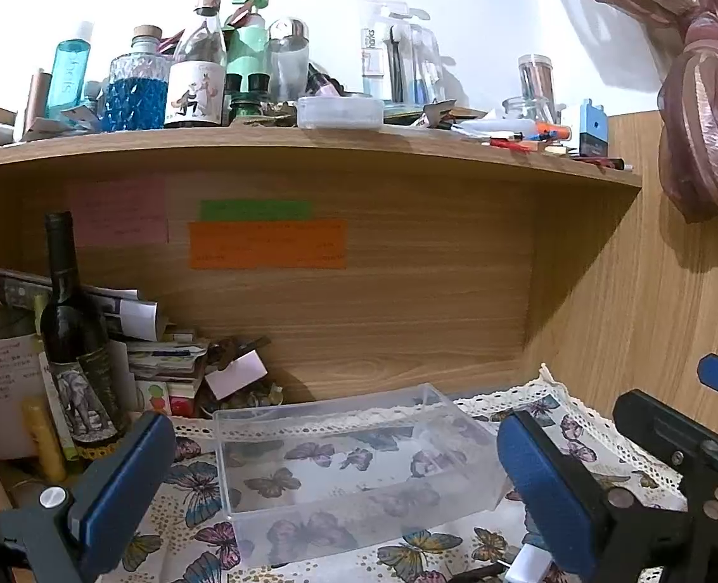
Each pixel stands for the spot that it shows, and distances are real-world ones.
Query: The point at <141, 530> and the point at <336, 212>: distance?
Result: About 43.9 centimetres.
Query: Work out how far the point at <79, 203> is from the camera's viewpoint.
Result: About 41.3 centimetres.
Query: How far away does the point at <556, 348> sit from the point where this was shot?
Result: About 54.6 centimetres.
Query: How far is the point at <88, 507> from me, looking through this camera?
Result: About 5.6 centimetres.
